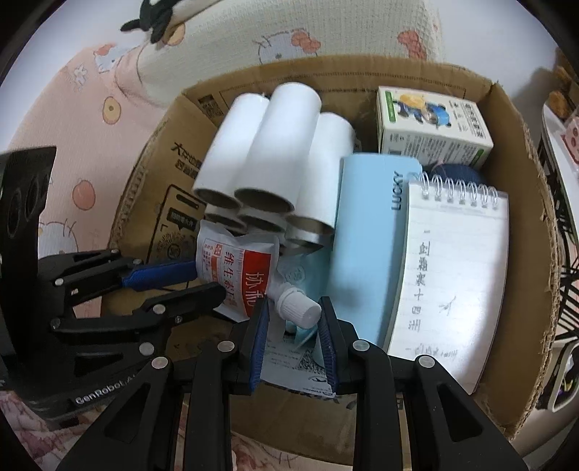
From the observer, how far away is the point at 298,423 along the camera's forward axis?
0.084 m

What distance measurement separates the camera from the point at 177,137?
0.561 feet

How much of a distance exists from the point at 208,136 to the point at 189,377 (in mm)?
222

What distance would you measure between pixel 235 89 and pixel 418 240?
0.187m

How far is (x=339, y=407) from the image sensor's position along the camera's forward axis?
97 mm

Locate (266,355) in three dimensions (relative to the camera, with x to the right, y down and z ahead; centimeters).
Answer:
(-1.9, 8.3, 15.2)

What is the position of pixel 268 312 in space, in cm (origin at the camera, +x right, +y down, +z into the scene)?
(-1.2, 3.6, 11.3)

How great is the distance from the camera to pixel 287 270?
0.198 meters

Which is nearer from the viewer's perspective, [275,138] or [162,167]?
[275,138]

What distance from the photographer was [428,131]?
0.104m

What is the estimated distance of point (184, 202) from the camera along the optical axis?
193 mm

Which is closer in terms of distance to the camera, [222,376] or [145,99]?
[222,376]

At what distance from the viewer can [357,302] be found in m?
0.130

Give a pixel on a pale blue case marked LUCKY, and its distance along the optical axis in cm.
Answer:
[366, 246], 13.0 cm

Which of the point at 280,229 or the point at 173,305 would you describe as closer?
the point at 173,305

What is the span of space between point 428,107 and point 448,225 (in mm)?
81

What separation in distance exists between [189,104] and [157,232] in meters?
0.129

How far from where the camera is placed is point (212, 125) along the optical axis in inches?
8.02
